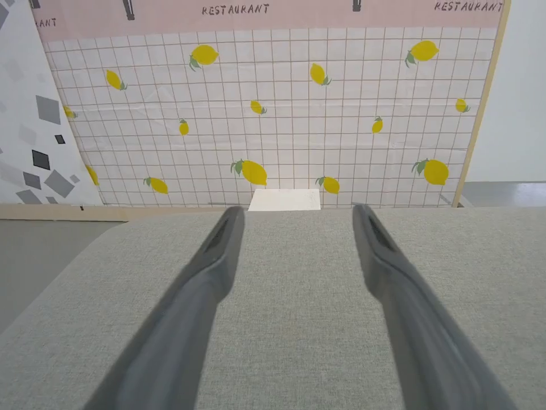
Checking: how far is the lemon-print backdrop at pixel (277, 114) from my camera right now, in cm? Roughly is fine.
About 82 cm from the camera.
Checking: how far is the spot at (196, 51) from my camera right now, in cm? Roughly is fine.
About 75 cm from the camera.
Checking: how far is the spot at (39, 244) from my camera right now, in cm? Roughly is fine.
About 101 cm from the camera.
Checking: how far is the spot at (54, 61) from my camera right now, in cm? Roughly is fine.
About 80 cm from the camera.
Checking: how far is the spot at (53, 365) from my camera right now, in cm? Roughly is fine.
About 24 cm from the camera.
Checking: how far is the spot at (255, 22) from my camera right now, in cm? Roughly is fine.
About 70 cm from the camera.
